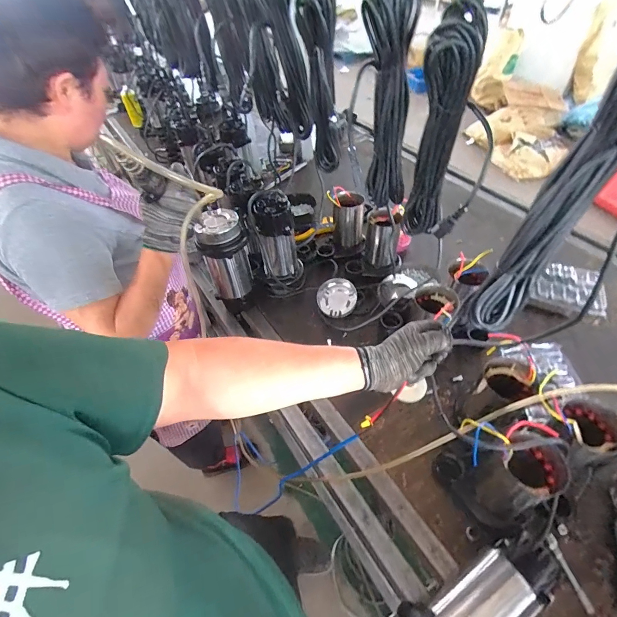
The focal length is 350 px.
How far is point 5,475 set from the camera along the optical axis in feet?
0.57

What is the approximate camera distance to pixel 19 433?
0.19 metres

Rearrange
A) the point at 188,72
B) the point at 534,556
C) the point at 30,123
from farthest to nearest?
the point at 188,72 > the point at 30,123 > the point at 534,556

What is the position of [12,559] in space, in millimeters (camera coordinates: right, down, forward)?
(-134, 114, 161)

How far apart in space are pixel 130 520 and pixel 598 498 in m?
0.80

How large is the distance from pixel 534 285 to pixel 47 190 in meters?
1.10

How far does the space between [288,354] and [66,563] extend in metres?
0.31

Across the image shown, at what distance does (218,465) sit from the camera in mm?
1406

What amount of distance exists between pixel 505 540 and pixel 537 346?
44.3 cm

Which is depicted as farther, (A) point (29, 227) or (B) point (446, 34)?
(A) point (29, 227)

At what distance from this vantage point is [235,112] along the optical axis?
44.69 inches

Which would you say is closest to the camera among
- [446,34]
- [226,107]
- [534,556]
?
[446,34]

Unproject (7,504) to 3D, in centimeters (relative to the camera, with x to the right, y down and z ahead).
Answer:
(-14.3, 9.3, 16.9)

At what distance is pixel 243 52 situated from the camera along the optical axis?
886 millimetres

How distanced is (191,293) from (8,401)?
710 millimetres

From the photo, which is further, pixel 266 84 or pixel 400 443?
pixel 266 84

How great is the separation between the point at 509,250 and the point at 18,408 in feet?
1.63

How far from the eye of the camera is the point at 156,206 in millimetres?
576

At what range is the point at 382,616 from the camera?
1.14 meters

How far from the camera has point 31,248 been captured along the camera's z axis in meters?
0.54

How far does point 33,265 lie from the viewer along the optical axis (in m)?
0.55

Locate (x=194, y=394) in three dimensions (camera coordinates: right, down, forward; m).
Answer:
(-0.130, 0.099, 0.407)

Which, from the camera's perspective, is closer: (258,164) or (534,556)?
(534,556)
